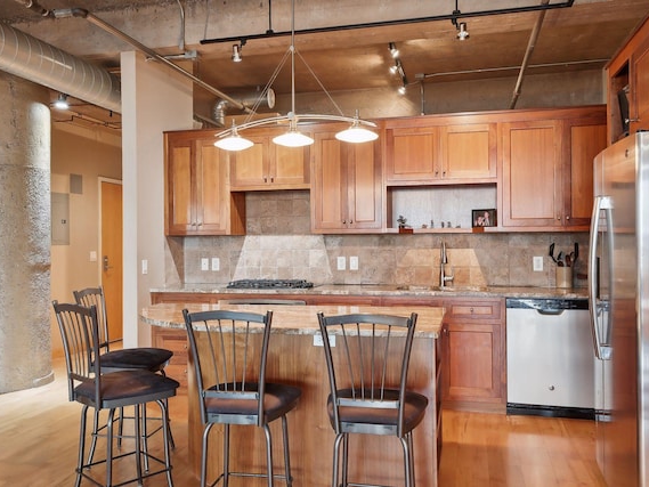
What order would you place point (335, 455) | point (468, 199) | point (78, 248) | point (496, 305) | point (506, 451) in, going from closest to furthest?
point (335, 455) → point (506, 451) → point (496, 305) → point (468, 199) → point (78, 248)

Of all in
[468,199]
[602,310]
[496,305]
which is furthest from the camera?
[468,199]

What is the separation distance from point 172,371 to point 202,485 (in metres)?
2.44

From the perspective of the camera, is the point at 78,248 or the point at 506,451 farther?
the point at 78,248

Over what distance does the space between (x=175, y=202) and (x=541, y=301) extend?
333cm

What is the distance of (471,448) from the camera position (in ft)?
11.8

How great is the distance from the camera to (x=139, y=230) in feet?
15.7

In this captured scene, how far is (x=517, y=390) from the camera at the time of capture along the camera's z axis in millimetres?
4229

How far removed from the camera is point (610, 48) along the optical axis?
17.2 ft

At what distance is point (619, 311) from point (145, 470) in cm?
268

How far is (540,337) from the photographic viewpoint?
4.15 m

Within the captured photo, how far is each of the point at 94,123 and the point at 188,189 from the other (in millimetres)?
2769

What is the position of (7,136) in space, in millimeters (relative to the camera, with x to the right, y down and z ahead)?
(-2814, -952, 4908)

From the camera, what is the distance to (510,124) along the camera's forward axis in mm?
4609

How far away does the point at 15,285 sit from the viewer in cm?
497

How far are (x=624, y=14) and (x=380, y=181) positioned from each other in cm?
218

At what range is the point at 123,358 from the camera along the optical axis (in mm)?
3228

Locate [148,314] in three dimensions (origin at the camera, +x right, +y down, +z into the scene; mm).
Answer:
(-967, 389, 3058)

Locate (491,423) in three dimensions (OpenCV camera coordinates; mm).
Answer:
(1210, 1311, 4084)

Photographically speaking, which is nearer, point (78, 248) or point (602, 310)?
point (602, 310)

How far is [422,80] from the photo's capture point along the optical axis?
5984mm

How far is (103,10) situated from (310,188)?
2345mm

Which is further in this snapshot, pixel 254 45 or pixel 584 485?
pixel 254 45
